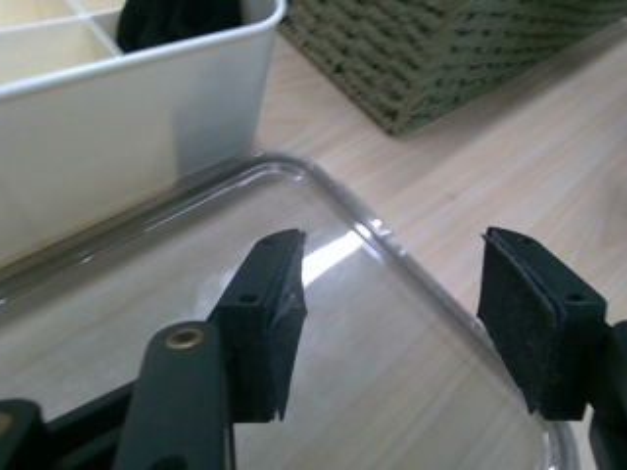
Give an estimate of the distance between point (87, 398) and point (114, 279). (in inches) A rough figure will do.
approximately 2 inches
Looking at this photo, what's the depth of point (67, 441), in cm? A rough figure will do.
approximately 6 centimeters
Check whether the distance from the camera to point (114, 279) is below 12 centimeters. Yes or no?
no
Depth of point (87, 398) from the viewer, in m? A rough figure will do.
approximately 0.15 meters
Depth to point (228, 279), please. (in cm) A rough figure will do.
approximately 18 centimeters
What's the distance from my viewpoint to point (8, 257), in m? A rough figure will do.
approximately 0.17 meters
